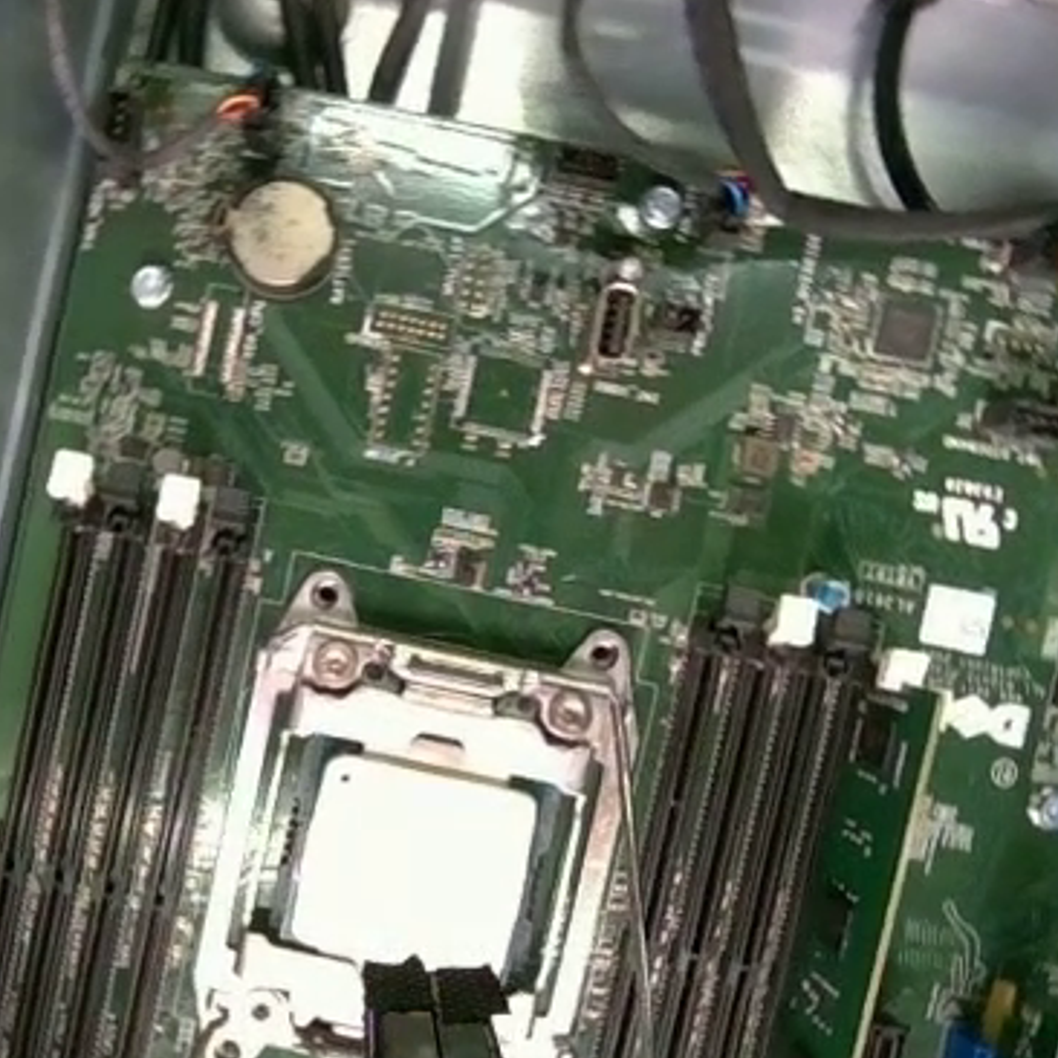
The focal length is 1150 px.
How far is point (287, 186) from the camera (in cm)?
21.9
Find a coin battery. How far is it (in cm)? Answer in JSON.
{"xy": [281, 238], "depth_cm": 21.9}
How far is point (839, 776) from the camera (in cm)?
21.8
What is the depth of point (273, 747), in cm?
22.6
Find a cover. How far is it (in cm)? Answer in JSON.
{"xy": [435, 683], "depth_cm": 22.0}
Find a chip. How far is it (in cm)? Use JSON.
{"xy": [406, 857], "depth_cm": 21.9}
